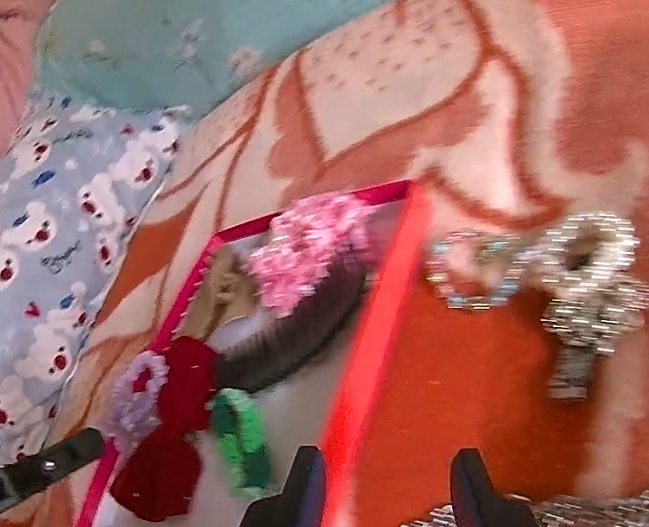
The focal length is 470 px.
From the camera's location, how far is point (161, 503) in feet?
0.866

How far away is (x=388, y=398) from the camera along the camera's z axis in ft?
0.774

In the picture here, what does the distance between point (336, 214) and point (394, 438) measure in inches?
5.87

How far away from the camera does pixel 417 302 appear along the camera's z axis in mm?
266

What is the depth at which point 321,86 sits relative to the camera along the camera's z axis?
0.475m

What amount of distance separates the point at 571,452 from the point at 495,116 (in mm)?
253

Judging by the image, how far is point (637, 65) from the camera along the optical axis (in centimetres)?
25.7

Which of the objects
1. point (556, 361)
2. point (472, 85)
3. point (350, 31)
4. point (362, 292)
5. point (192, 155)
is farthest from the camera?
point (192, 155)

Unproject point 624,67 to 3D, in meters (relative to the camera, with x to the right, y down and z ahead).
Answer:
(0.203, -0.148, 0.264)

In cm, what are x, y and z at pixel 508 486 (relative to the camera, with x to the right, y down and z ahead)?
(7.8, 9.4, 17.4)

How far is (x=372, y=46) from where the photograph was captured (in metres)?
0.430

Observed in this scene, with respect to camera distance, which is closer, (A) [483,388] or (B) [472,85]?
(A) [483,388]

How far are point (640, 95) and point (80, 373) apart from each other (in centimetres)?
62.0

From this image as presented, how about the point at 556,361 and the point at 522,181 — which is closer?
the point at 556,361

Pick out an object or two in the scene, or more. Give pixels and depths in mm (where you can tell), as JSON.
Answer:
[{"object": "silver beaded clip", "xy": [571, 515], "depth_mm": 143}, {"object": "pink pompom", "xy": [306, 254], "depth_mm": 304}, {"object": "green hair tie", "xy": [241, 442]}, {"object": "red bow", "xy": [165, 472], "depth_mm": 275}, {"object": "shallow pink-rimmed box", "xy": [372, 335], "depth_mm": 236}, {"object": "silver bow clip", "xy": [590, 292], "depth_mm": 195}]

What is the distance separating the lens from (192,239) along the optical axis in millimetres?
508

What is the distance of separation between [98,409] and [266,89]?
0.394 meters

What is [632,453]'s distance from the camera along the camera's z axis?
140 mm
